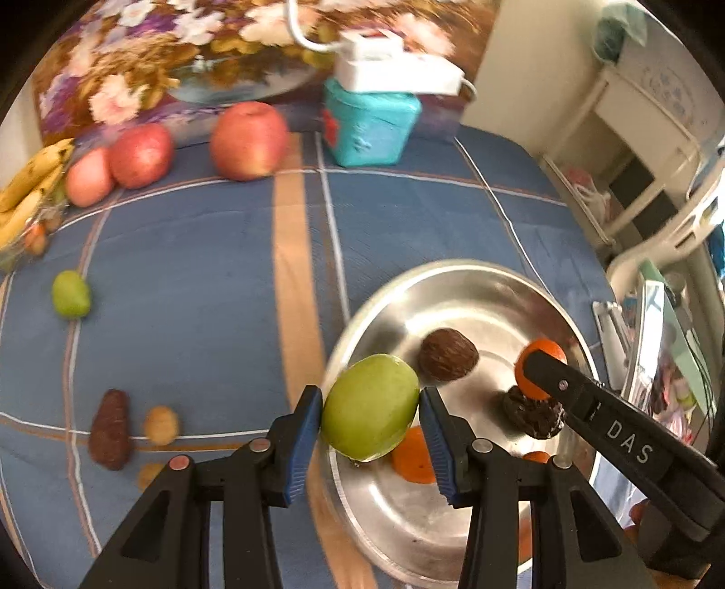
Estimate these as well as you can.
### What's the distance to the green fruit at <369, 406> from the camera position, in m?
0.104 m.

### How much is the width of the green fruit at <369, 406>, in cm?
3.8 cm.

